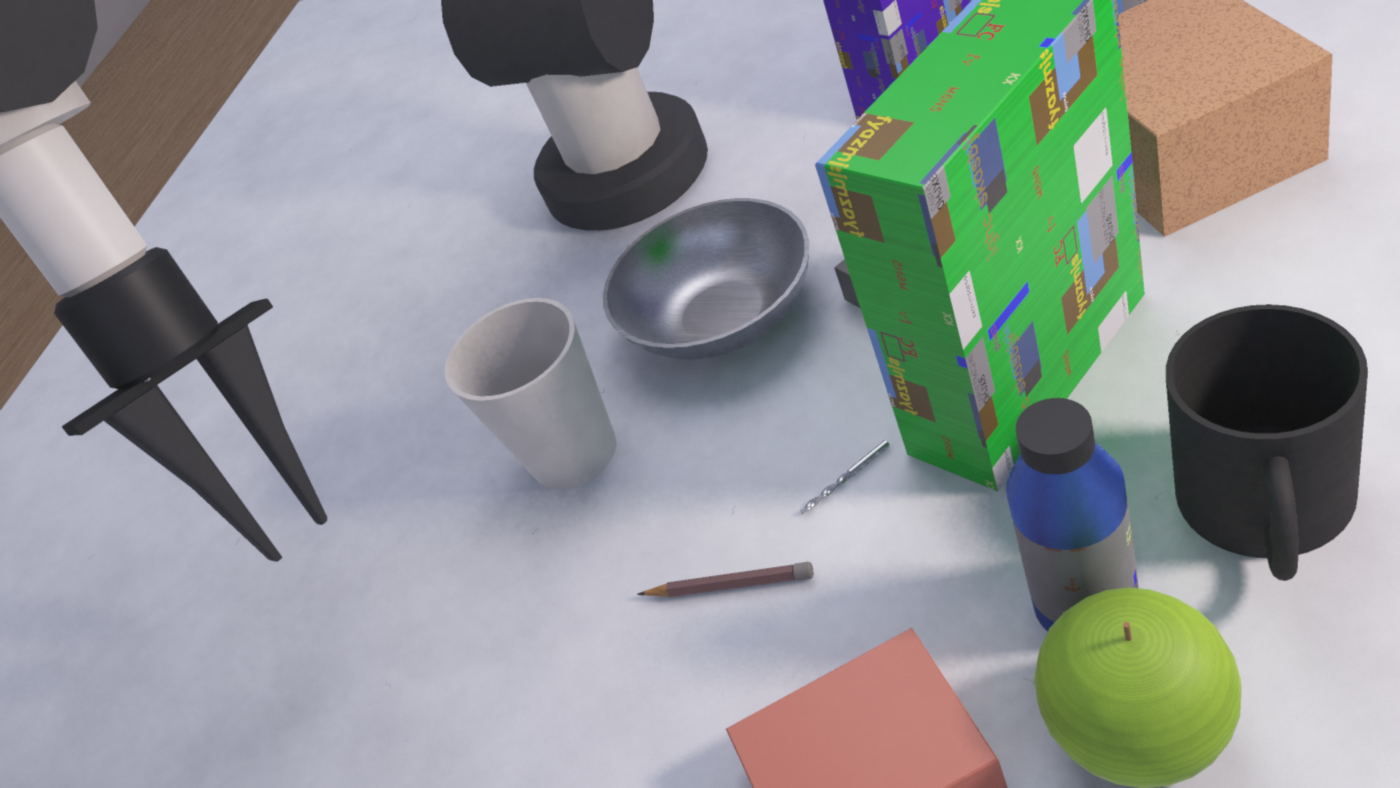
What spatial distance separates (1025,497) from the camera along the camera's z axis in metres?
0.50

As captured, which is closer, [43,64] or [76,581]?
[43,64]

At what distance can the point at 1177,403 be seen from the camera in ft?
1.73

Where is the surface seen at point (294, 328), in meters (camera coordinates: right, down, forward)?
(-0.322, -0.052, 0.960)

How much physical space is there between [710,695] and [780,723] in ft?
0.23

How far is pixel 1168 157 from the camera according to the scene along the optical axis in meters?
0.68

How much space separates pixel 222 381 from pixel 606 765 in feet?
0.90

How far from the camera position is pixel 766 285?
80.2cm

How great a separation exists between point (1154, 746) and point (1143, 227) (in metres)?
0.37

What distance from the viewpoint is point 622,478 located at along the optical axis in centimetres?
73.0

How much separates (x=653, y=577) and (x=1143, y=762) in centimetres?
28.5

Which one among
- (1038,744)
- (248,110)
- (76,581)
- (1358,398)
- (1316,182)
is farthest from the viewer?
(248,110)

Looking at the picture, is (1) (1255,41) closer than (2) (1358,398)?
No

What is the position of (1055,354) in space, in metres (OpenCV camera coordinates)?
(0.186, -0.021, 0.633)

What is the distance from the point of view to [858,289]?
582mm

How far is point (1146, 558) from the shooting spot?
58.0 centimetres

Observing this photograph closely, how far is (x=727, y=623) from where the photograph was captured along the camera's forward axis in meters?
0.63
